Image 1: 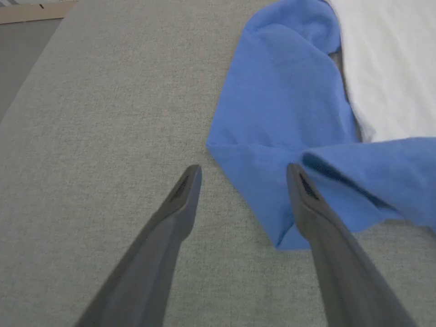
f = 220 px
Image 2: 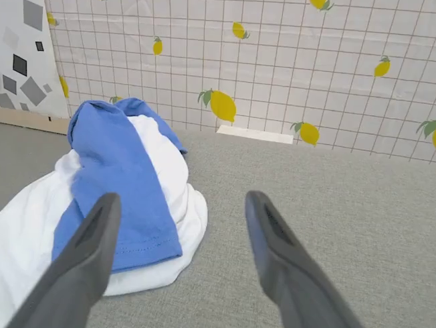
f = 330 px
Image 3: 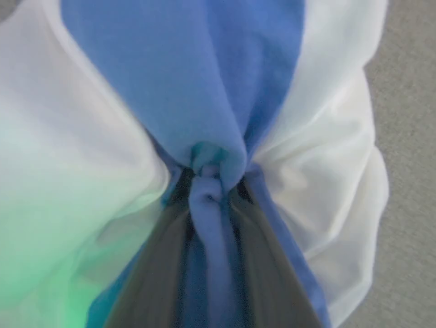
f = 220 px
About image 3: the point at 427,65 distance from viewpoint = 0.111 m
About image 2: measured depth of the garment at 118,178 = 0.269 m
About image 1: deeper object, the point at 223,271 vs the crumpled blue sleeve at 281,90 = The crumpled blue sleeve at 281,90
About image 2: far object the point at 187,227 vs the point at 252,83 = The point at 252,83
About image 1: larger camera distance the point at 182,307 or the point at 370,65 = The point at 370,65
